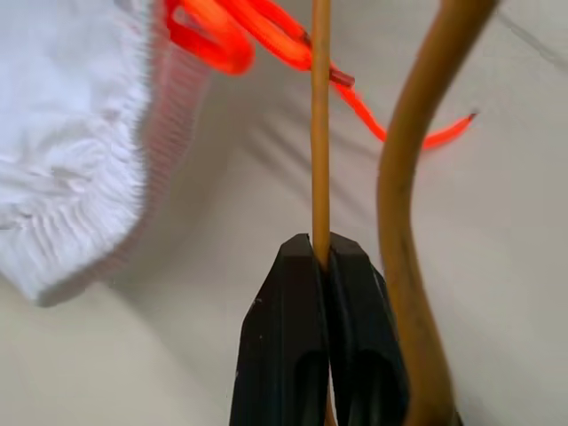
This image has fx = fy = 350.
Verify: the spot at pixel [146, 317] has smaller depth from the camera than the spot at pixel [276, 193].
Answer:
Yes
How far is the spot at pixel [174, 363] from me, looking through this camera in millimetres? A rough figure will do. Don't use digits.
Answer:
One hundred twenty-five millimetres
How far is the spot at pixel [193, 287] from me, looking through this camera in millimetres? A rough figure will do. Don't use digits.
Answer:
One hundred thirty millimetres
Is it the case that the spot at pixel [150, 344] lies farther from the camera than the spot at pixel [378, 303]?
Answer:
Yes
